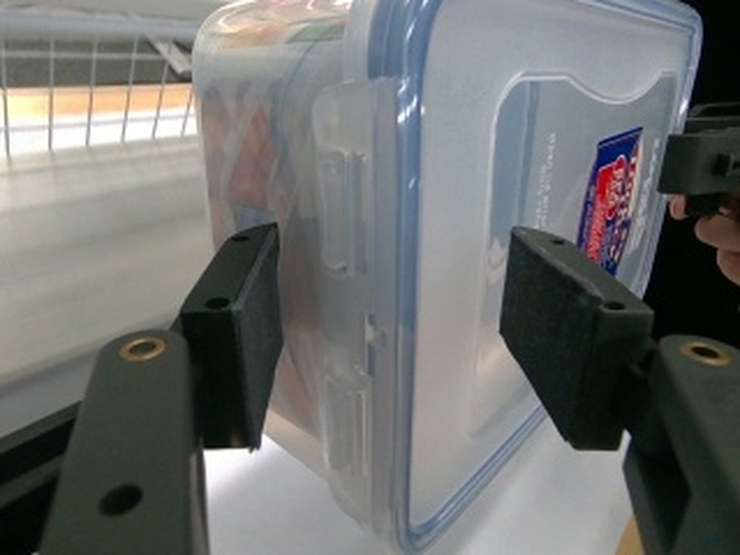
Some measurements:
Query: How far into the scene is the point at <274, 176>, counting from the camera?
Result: 12 centimeters.
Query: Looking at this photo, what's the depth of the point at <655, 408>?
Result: 7 centimeters.
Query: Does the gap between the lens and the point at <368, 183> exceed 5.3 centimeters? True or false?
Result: True.
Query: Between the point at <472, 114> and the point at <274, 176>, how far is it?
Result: 5 centimeters.
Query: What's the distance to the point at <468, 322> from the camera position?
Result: 13 centimeters.
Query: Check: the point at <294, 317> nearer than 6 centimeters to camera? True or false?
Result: False.
